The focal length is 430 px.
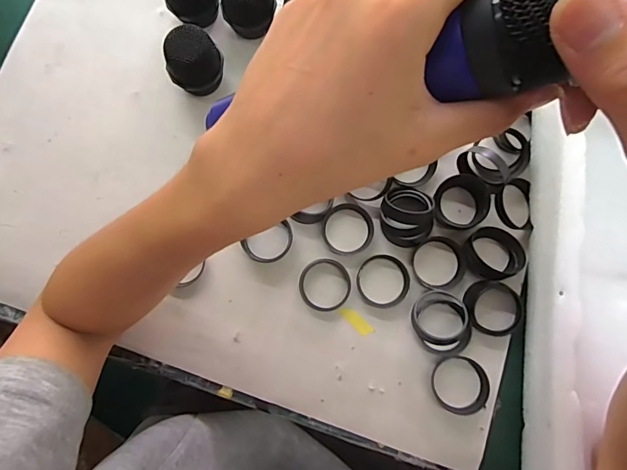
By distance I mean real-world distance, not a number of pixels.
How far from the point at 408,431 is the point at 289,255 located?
0.557 feet

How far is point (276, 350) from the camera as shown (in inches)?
14.36

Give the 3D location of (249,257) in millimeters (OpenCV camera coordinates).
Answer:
(-56, 19, 370)

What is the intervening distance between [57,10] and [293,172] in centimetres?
39.0

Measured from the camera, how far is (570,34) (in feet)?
0.402

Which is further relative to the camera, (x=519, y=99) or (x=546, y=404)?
(x=546, y=404)

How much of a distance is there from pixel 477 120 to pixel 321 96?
0.065 metres

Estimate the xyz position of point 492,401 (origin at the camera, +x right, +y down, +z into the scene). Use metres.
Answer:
(0.142, 0.132, 0.360)

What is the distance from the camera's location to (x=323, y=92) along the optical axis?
0.145m

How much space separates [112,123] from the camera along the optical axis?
0.380 meters

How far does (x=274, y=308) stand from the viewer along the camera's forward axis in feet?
1.213

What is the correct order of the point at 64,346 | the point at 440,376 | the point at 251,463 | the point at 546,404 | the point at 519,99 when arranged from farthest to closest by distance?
the point at 251,463 → the point at 440,376 → the point at 546,404 → the point at 64,346 → the point at 519,99

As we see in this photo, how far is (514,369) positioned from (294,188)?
0.293m

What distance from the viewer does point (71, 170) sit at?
0.374 metres

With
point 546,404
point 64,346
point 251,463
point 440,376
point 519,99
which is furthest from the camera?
point 251,463

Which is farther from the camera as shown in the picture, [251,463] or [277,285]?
[251,463]

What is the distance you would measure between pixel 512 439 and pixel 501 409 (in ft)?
0.085

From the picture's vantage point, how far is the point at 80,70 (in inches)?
15.23

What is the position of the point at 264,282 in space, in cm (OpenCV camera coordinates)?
(-4.3, 4.0, 37.1)

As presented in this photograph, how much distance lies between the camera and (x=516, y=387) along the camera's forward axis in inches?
14.32

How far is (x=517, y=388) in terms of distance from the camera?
0.364m

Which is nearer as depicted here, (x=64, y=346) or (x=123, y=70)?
(x=64, y=346)

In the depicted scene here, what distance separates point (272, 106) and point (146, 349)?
281mm
